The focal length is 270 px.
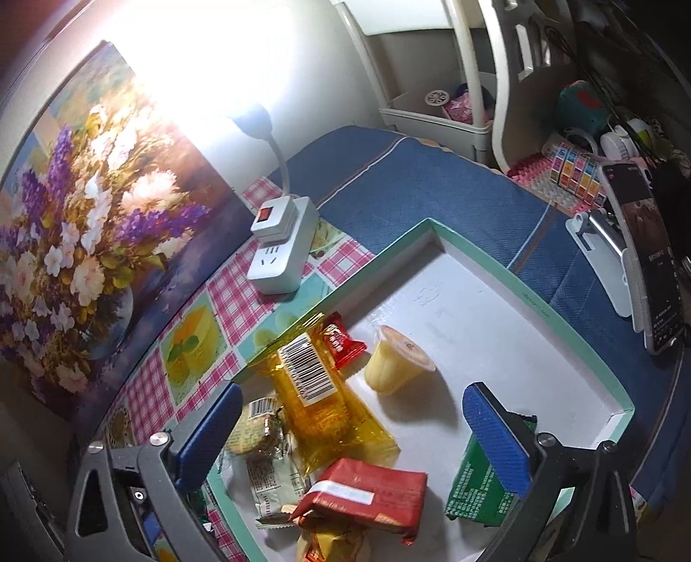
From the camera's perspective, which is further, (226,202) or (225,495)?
(226,202)

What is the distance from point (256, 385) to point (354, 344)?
3.79 inches

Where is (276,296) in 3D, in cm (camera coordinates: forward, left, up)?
(26.6, 7.6, 0.8)

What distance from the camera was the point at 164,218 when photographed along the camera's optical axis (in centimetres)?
26.3

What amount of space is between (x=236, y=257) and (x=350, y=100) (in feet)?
1.185

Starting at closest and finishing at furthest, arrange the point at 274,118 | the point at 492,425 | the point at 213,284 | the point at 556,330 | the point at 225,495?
the point at 492,425 → the point at 556,330 → the point at 225,495 → the point at 213,284 → the point at 274,118

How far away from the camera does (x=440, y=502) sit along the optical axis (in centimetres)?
13.6

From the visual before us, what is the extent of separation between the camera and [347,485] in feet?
0.430

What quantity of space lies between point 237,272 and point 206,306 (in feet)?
0.201

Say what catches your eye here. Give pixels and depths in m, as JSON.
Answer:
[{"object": "tray", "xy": [536, 298], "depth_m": 0.150}]

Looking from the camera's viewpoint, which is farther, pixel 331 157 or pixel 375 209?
pixel 331 157

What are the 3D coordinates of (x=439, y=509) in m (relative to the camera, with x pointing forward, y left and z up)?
(0.133, -0.061, -0.140)

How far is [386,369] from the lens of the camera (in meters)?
0.159

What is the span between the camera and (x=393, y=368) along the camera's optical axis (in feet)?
0.515

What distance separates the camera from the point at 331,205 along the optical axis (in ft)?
1.001

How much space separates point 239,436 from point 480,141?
452 mm

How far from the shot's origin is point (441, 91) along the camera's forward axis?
0.379m

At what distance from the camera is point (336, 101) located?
1.251 ft
